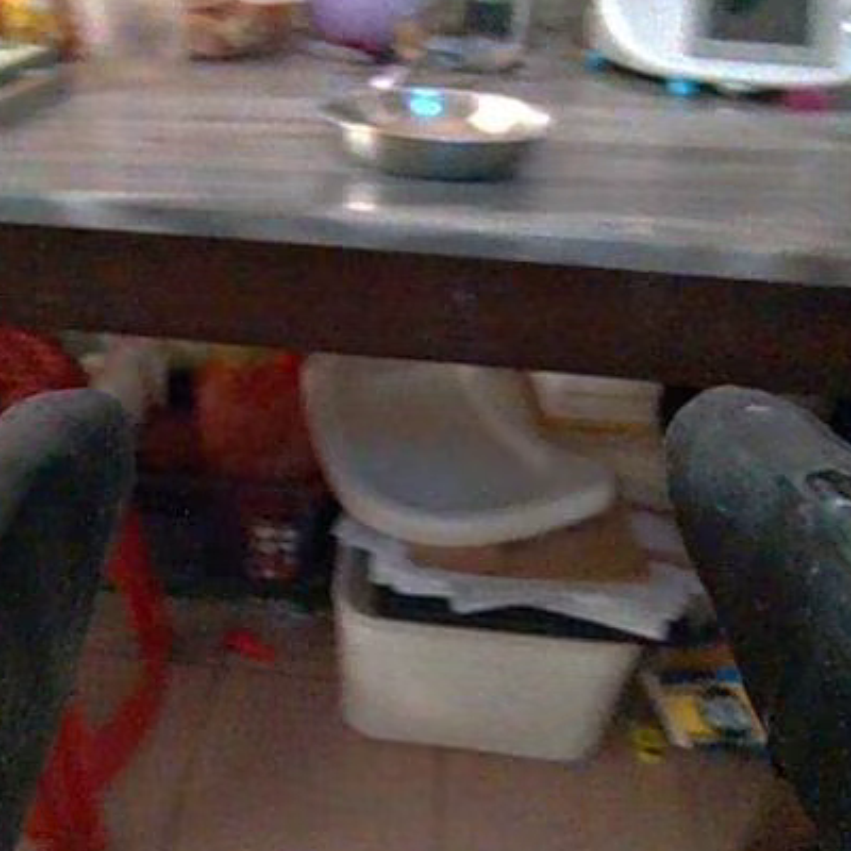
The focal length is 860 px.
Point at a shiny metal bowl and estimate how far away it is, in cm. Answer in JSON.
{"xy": [492, 139], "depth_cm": 42.9}
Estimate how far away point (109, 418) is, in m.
0.095
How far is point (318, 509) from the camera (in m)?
0.986
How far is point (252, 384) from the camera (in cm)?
96.3
